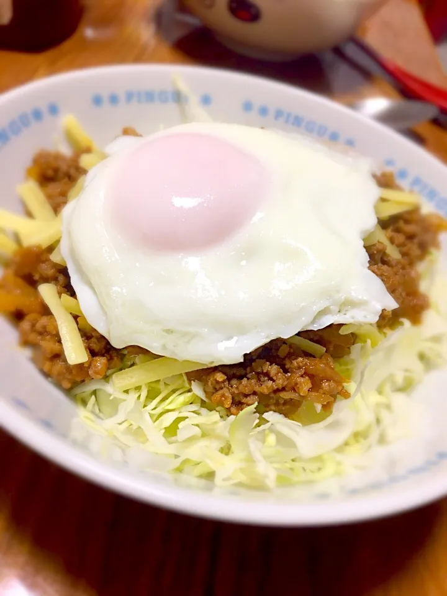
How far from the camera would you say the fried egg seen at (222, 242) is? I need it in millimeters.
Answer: 231
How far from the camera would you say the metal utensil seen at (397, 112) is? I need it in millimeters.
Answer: 360
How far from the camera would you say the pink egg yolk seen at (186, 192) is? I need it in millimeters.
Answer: 232
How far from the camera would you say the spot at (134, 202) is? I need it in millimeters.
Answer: 231
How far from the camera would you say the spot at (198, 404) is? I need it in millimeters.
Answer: 244
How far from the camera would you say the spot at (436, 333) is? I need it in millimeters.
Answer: 273
